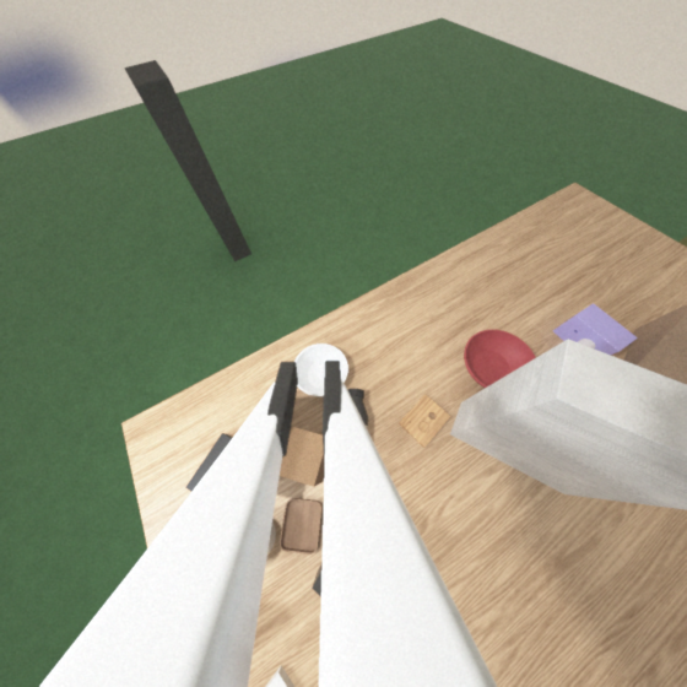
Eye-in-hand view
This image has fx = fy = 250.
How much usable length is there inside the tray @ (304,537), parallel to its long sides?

6 cm

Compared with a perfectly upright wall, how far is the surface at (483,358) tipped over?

89°

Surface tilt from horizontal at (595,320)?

1°

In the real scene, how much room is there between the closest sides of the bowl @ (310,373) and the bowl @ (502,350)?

21 cm

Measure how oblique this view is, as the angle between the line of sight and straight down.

26°

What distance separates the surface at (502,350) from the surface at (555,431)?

27 cm

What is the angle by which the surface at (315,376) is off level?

1°

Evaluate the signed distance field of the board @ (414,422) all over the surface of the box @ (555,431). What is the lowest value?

1 cm

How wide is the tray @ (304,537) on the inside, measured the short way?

5 cm

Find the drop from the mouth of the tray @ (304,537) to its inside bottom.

1 cm

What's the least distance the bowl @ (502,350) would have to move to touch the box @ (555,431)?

3 cm

